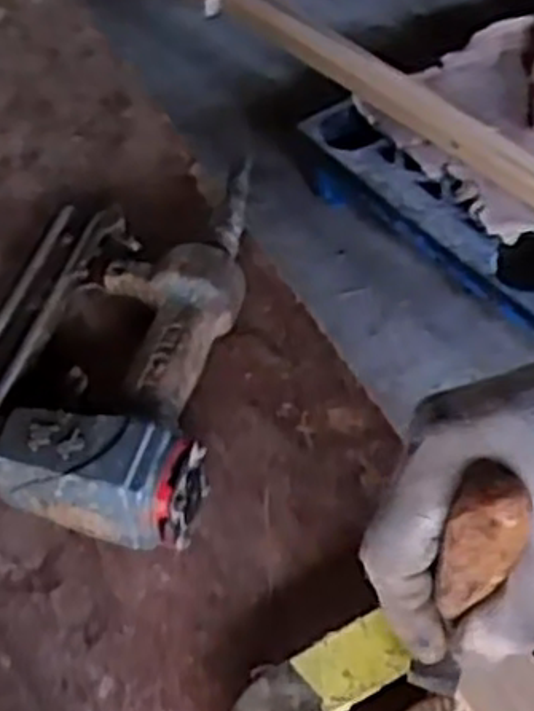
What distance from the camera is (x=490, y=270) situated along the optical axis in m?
1.599

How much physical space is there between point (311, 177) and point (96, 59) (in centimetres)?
101.7

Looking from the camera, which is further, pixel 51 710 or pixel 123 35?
pixel 123 35

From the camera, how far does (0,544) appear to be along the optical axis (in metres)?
0.526

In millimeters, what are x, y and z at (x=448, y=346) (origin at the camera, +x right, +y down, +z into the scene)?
(293, -12, 1613)

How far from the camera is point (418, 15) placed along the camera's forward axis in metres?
2.231

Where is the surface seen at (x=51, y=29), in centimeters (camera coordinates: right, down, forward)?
(-17.1, -25.5, 82.3)

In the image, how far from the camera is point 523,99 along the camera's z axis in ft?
6.036

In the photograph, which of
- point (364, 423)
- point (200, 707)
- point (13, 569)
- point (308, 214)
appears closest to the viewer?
point (200, 707)

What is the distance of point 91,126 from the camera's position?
0.749 metres

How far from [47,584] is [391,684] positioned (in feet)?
0.615

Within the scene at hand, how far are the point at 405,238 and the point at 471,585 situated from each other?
54.15 inches

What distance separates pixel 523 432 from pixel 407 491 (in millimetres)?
46

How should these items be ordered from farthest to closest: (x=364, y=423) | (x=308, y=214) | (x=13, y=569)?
(x=308, y=214) → (x=364, y=423) → (x=13, y=569)

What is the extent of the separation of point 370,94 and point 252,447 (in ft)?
4.500

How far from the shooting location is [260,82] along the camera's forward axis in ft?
6.718

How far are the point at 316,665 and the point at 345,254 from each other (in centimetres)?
134.8

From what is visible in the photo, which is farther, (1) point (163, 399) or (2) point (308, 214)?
(2) point (308, 214)

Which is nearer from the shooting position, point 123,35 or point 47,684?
point 47,684

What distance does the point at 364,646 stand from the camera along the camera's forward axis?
1.520ft

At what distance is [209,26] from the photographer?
204.8 cm

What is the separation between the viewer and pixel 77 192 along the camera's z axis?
709 mm

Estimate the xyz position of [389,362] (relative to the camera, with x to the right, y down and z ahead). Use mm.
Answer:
(198, 14, 1608)
